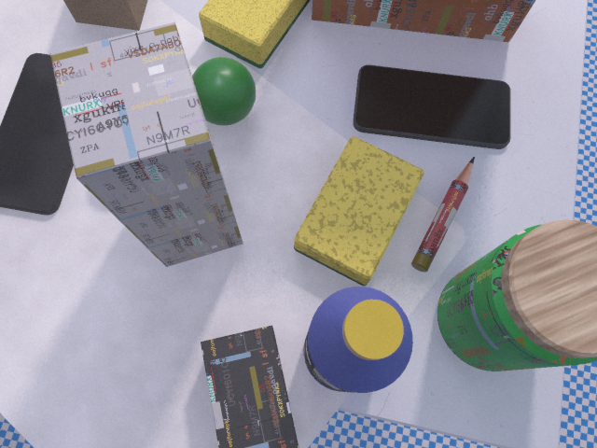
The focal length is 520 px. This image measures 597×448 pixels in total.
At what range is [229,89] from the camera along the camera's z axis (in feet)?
1.44

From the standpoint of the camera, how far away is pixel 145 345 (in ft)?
1.40

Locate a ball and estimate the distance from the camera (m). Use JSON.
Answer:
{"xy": [224, 91], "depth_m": 0.437}

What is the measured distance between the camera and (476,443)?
1238 millimetres

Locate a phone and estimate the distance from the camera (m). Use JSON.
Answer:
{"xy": [34, 142], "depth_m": 0.470}

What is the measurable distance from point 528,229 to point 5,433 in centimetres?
131.9

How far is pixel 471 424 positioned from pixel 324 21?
39.3 cm

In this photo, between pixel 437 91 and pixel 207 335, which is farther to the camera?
pixel 437 91

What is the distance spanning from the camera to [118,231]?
0.46 meters

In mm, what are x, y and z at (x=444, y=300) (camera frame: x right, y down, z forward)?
(116, 61, 418)

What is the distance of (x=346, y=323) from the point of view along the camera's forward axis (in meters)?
0.27

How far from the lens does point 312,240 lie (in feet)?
1.39

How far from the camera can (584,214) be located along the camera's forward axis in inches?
55.71

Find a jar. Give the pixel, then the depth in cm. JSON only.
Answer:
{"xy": [526, 301], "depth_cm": 29.4}

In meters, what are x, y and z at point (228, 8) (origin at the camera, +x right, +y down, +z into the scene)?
(-0.065, -0.198, 0.481)

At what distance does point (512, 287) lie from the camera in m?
0.30

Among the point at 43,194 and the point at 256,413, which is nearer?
the point at 256,413

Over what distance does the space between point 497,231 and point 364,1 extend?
0.803 feet

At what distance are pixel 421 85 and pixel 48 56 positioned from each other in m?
0.35

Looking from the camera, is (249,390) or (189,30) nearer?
(249,390)
